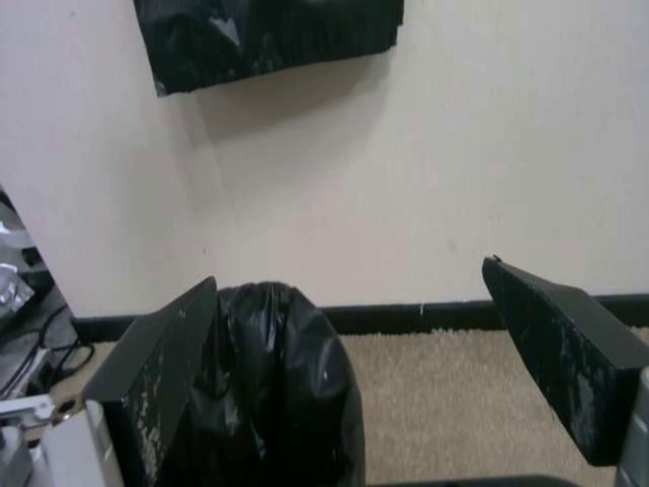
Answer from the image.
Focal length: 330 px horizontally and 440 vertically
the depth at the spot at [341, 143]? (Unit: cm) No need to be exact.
~53 cm
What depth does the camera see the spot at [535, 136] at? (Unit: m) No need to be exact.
~0.50 m
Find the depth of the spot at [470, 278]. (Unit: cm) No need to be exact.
~63 cm
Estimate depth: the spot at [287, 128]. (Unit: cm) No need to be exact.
~53 cm
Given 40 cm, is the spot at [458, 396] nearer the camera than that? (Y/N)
N
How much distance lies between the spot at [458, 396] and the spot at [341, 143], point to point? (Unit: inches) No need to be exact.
~15 in
